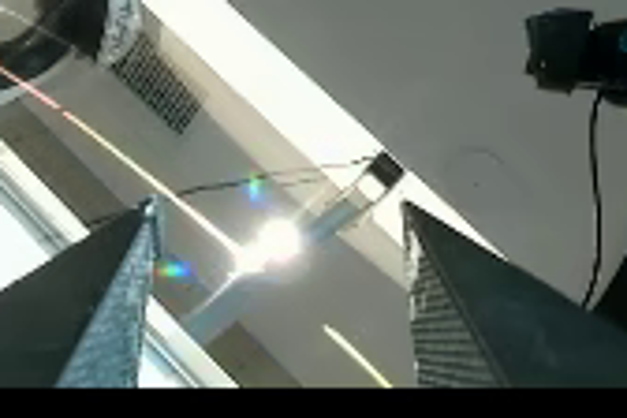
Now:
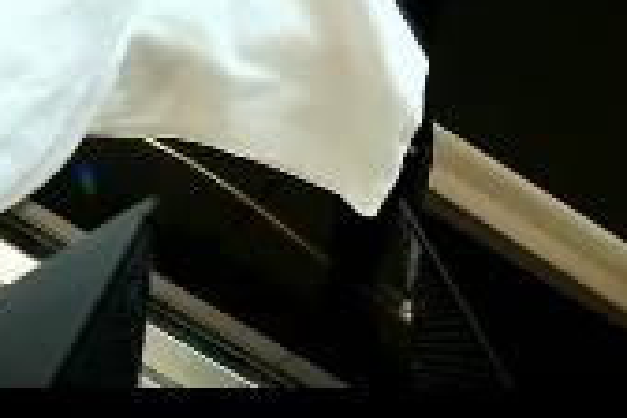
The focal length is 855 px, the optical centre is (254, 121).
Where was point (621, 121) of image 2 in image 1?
out of view
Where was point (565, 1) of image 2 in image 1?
out of view
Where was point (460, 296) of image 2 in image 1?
on the gripper
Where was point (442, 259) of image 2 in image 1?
on the gripper
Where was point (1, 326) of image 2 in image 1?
on the gripper
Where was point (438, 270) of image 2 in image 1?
on the gripper
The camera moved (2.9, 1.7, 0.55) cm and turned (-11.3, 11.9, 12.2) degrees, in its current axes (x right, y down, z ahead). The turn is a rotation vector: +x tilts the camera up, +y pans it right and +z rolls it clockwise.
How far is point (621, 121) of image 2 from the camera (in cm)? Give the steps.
Same point in image 1: out of view, so can't triangulate
Depth by eye ≈ 36.5 cm
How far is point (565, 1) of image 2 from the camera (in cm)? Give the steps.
Same point in image 1: out of view, so can't triangulate
Depth by eye ≈ 34.7 cm
